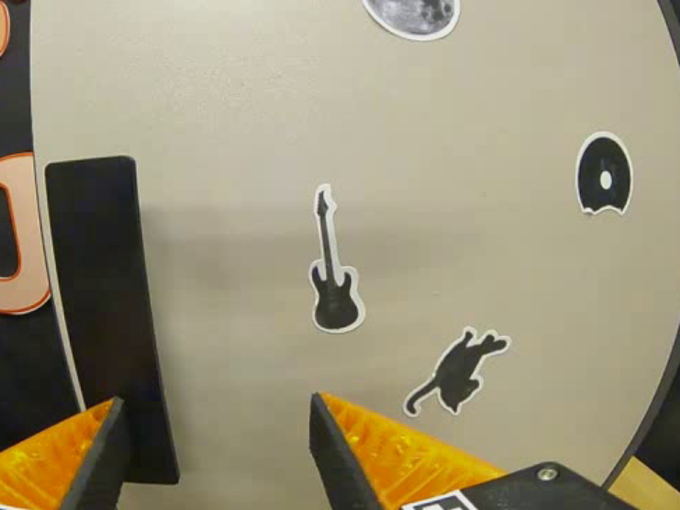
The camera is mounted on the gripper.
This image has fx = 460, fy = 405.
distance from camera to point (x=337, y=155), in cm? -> Point (x=337, y=155) is at a depth of 16.6cm.
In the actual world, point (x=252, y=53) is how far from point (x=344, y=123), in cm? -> The direct distance between point (x=252, y=53) and point (x=344, y=123) works out to 4.6cm.
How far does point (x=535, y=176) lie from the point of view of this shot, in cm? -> From where the picture was taken, point (x=535, y=176) is about 18.7cm away.
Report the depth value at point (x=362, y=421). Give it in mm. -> The camera sees point (x=362, y=421) at a depth of 138mm.
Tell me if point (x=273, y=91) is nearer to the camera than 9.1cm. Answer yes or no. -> no
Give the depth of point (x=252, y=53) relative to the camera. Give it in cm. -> The distance from the camera to point (x=252, y=53) is 15.0cm.
